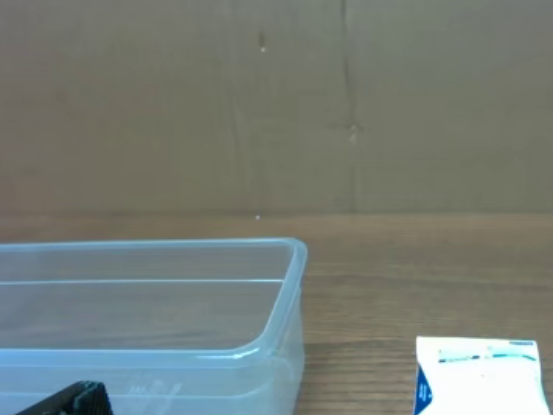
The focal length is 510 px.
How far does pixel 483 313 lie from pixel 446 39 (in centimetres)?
30.4

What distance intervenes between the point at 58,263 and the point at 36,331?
82 millimetres

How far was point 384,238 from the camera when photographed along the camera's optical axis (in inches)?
22.20

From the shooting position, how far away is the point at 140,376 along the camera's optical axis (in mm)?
271

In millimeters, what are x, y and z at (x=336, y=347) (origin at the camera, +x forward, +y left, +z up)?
(401, -49, -113)

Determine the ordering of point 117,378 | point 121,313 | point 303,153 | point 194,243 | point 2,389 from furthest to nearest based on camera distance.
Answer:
point 303,153 > point 121,313 > point 194,243 > point 2,389 > point 117,378

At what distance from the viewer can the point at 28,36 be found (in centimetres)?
68.8

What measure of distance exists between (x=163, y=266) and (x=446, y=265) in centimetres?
27.1

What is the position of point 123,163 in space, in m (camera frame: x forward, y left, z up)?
(0.719, 0.204, 0.058)

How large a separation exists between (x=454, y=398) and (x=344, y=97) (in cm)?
39.6

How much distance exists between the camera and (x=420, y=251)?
52.4 centimetres

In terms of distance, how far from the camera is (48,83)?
0.705 m

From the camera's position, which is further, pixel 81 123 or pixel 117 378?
pixel 81 123

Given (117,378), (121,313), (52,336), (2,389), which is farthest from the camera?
(52,336)

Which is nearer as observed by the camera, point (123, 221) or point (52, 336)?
point (52, 336)

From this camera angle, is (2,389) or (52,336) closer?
(2,389)

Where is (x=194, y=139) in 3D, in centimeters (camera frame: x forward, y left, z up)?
(67.3, 10.2, 8.8)

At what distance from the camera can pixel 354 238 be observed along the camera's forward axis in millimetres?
575

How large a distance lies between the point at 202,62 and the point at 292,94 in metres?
0.117

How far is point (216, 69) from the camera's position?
2.065 ft

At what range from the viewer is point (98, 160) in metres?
0.729

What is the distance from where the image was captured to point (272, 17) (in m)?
0.587

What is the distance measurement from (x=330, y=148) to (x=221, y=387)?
0.404 m
